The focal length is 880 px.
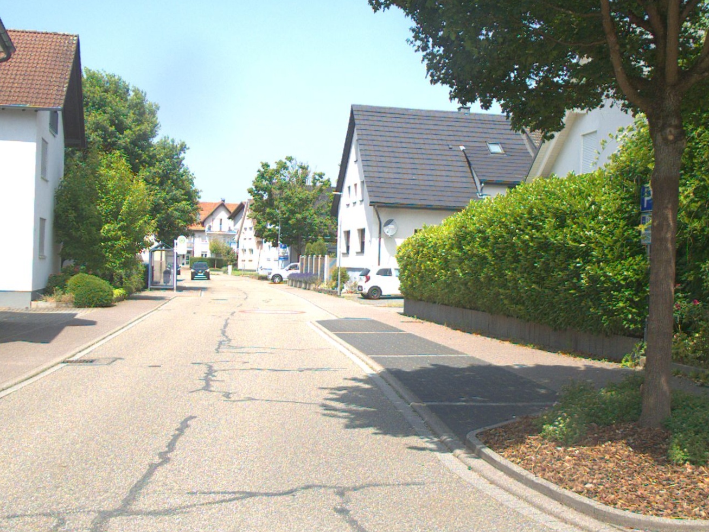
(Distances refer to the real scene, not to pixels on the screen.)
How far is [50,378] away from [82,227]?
22.7 metres

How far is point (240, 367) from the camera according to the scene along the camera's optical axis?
541 inches

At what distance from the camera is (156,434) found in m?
8.17

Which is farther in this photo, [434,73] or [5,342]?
[5,342]

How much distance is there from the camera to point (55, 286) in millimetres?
32616

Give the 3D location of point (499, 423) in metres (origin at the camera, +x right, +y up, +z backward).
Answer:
(1.43, -1.48, -8.66)

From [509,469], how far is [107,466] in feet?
10.2

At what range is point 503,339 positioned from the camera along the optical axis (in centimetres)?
1907

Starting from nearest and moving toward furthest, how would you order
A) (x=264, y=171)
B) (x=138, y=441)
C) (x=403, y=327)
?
(x=138, y=441)
(x=403, y=327)
(x=264, y=171)

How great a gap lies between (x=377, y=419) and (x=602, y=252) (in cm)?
686

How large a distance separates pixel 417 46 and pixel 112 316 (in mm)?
19511

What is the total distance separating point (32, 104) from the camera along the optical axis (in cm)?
2913

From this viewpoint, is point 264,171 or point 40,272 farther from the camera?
point 264,171

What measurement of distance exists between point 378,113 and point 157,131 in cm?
1351

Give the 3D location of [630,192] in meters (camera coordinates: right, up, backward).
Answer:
(4.63, 1.18, -14.83)

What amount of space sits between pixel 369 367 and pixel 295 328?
8903 mm

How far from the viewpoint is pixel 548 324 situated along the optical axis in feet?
57.8

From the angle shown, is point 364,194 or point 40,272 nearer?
point 40,272

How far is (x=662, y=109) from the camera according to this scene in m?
7.37

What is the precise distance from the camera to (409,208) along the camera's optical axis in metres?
44.1

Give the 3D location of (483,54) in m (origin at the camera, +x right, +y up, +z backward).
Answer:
(1.13, 1.76, -7.69)

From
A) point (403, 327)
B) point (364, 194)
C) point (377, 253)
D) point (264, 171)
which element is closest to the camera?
point (403, 327)

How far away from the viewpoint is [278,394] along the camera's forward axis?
35.6 feet
